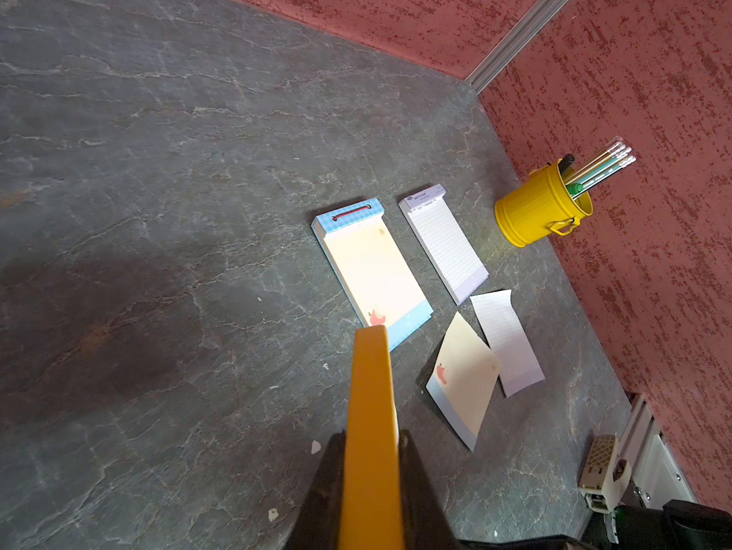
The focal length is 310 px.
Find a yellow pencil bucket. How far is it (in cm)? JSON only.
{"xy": [540, 210], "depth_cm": 49.3}
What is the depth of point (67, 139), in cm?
22.9
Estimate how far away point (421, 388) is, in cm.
32.8
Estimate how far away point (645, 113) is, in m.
0.55
